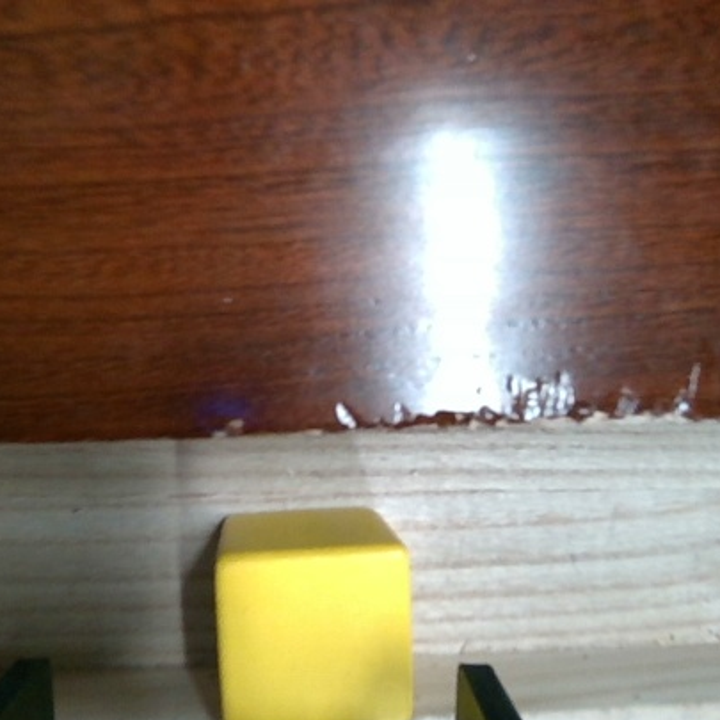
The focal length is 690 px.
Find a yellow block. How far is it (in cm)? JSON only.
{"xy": [313, 619], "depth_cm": 17.3}
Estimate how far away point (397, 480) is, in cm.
21.9
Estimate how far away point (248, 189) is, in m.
0.127
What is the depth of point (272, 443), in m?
0.215
